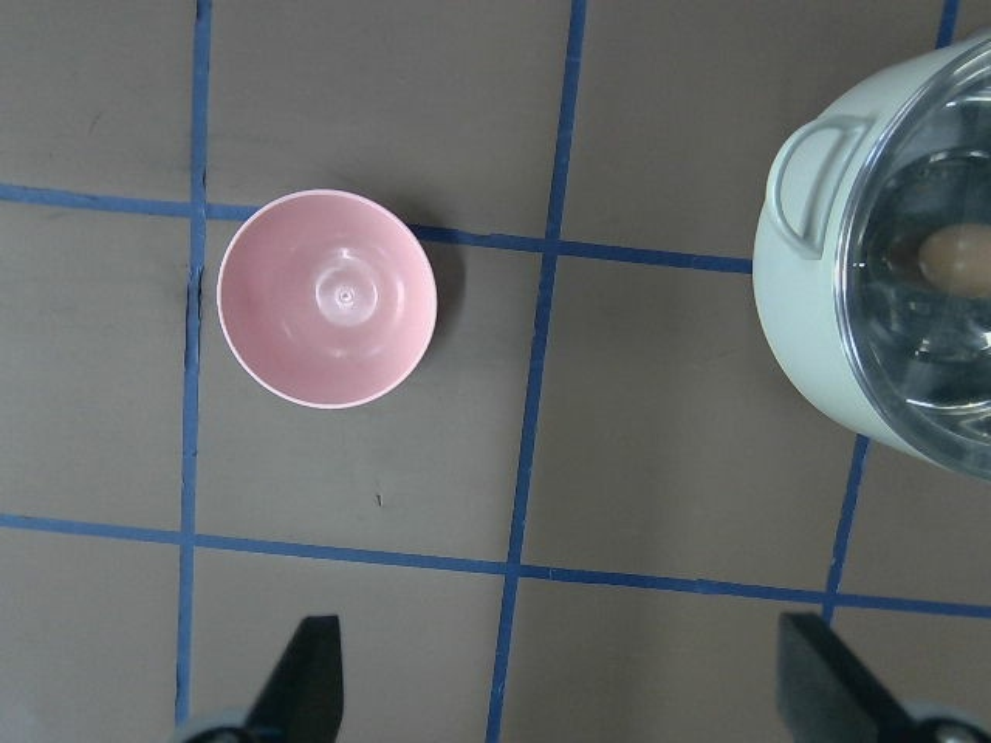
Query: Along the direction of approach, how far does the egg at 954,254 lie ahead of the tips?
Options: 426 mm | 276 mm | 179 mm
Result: 276 mm
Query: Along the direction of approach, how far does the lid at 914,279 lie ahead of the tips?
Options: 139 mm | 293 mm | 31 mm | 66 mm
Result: 293 mm
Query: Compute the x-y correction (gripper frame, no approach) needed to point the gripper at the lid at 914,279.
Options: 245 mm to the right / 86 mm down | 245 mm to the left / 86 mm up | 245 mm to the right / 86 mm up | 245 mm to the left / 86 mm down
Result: 245 mm to the right / 86 mm up
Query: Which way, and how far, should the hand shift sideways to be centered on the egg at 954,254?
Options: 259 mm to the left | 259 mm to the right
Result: 259 mm to the right
